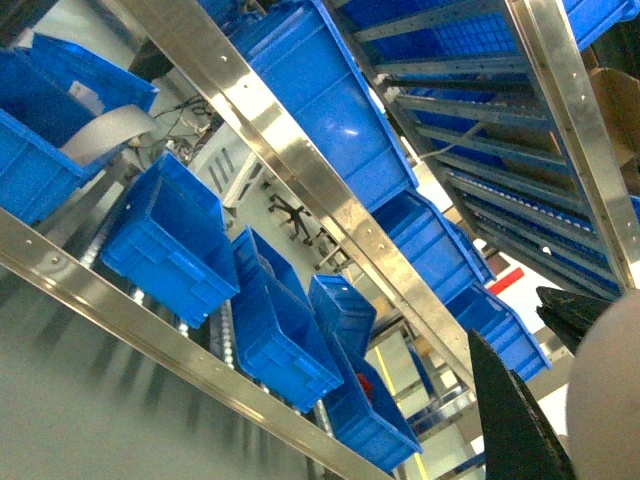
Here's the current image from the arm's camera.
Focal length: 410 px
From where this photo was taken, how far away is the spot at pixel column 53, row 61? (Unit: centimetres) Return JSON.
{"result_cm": 105.3}
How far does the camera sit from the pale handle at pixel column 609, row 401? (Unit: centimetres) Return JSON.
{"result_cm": 6.8}
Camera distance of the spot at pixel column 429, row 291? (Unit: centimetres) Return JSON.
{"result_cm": 100.2}
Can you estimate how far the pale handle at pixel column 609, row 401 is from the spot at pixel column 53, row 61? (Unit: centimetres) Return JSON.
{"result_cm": 135.5}
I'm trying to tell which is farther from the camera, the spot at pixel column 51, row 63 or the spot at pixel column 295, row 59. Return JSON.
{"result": "spot at pixel column 51, row 63"}
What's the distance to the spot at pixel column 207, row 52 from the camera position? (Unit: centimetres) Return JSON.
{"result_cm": 66.9}
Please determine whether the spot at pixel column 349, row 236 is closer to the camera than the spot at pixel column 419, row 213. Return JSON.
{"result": true}
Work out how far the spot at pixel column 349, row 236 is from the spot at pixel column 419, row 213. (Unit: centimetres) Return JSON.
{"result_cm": 41.6}
